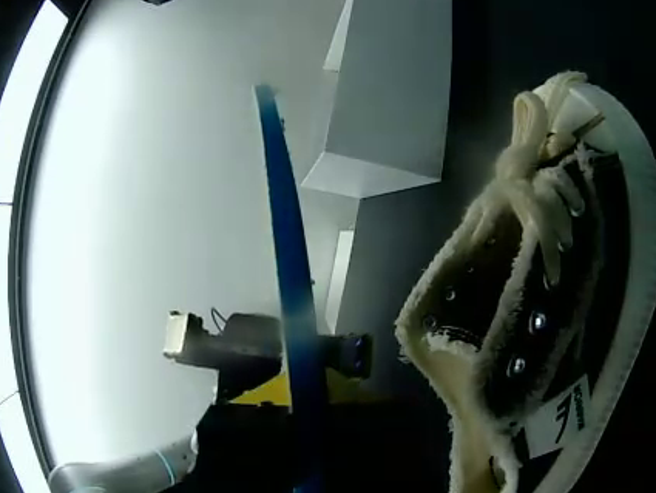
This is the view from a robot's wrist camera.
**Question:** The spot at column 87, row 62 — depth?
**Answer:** Its depth is about 1.32 m.

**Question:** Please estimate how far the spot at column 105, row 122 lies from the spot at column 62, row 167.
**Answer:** roughly 0.38 m

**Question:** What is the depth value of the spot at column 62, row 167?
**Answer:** I'd say 1.37 m.

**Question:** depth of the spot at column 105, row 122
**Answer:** It's 1.38 m away.

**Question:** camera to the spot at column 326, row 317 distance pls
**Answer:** Roughly 1.63 m.

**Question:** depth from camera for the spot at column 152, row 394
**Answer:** 1.56 m.

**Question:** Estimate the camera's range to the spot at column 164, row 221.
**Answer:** I'd say 1.49 m.

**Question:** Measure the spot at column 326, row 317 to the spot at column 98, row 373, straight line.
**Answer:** I'd say 1.44 m.

